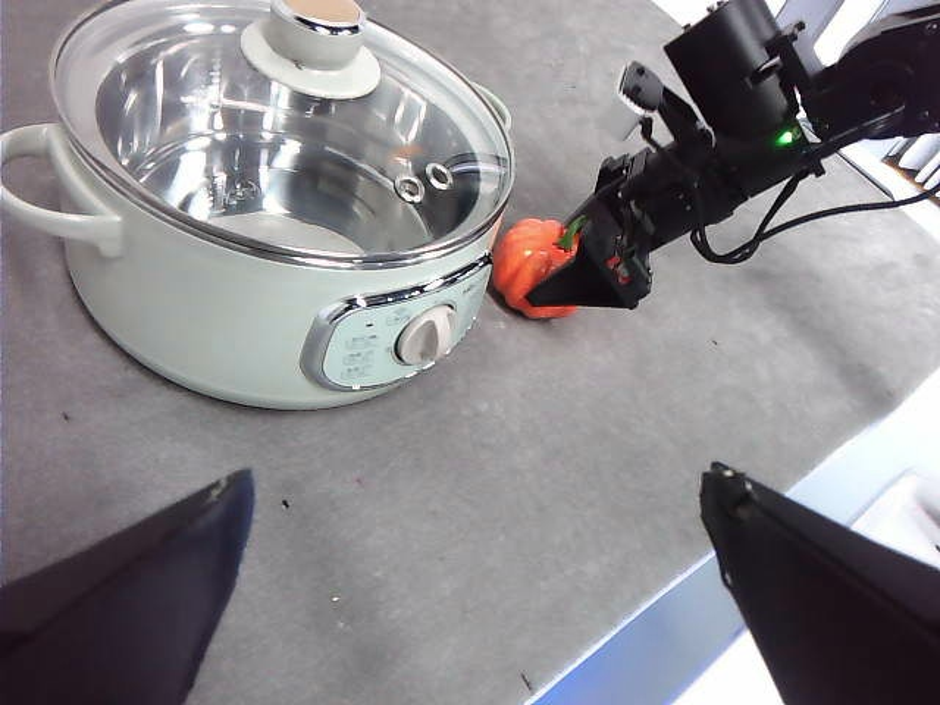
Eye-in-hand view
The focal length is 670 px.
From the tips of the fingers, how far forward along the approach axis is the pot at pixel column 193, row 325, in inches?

8.1 in in the pointing direction.

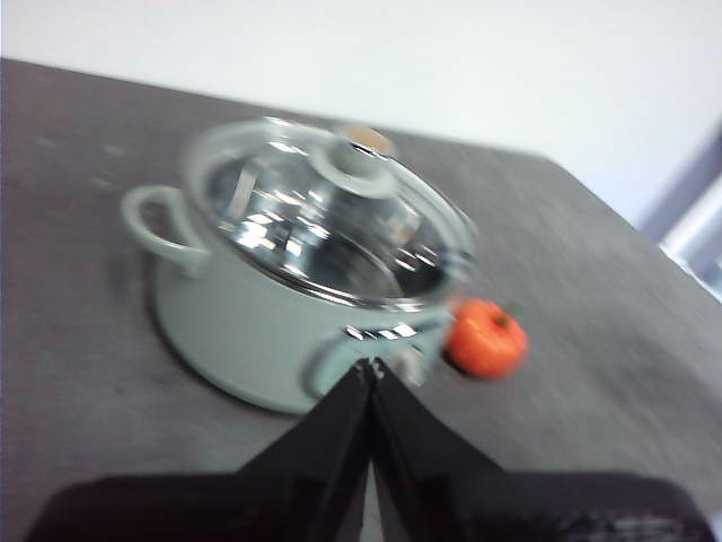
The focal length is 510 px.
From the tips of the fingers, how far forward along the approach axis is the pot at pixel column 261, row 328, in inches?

7.4 in in the pointing direction.

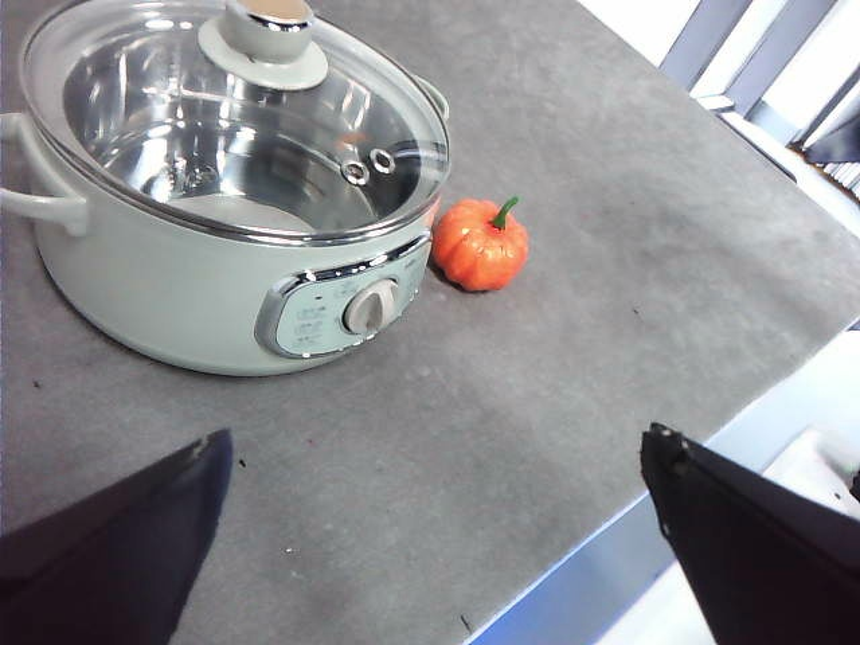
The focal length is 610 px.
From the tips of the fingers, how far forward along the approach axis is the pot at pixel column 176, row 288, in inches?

7.7 in in the pointing direction.

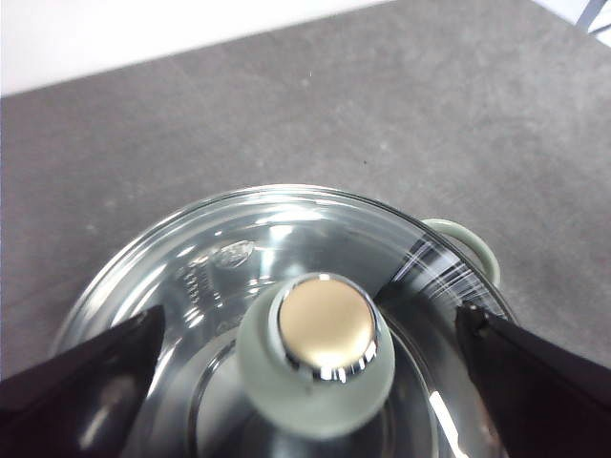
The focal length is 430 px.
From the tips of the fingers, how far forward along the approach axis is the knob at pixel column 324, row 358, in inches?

1.1 in in the pointing direction.

